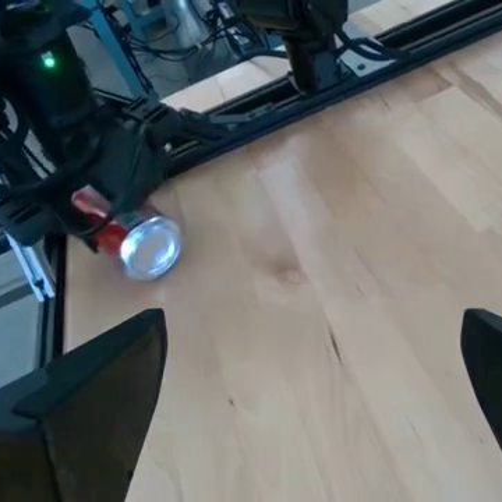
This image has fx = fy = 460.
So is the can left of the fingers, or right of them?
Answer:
Left for the can.
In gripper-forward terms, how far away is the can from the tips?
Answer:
The can: 28.6 centimetres.
